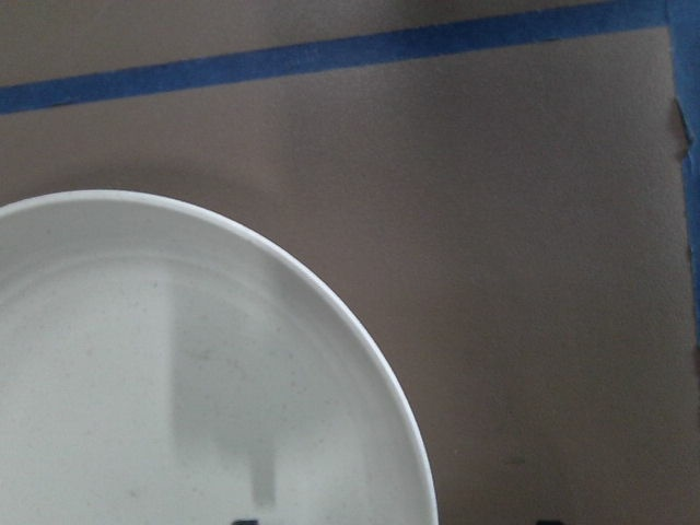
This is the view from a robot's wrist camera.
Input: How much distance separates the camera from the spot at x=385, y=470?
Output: 0.157 meters
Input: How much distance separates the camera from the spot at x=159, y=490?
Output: 0.173 meters
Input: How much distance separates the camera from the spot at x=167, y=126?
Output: 0.175 meters
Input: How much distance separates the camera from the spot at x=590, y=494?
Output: 0.161 meters
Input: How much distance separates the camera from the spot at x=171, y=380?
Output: 0.172 meters
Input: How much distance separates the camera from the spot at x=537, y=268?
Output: 0.162 meters
